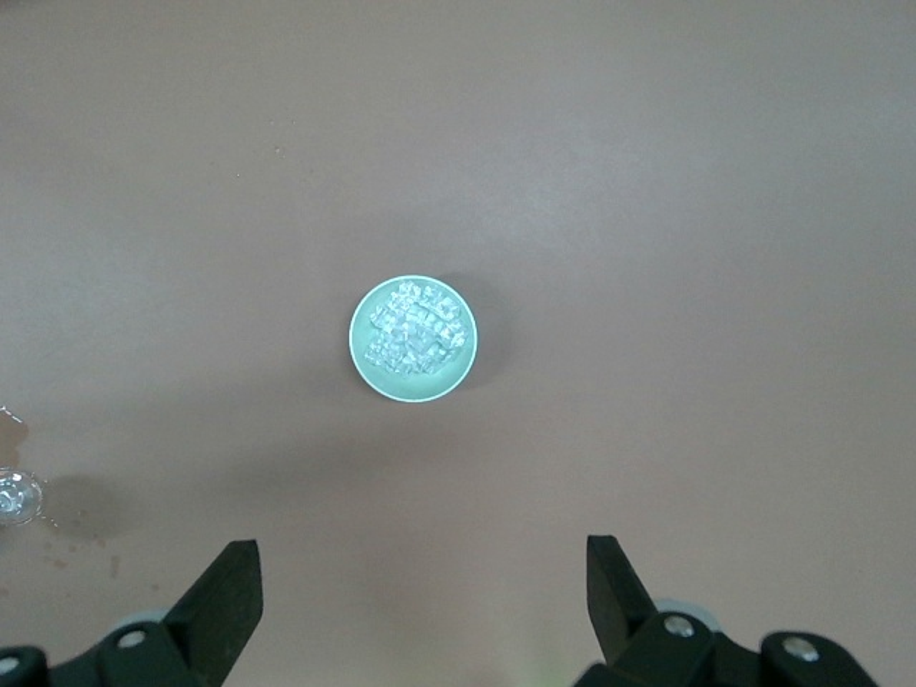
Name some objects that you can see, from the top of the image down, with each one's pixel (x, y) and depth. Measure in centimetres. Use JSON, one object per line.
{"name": "mint green bowl", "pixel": [418, 388], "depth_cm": 61.0}
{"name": "clear glass", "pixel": [22, 494], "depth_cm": 65.9}

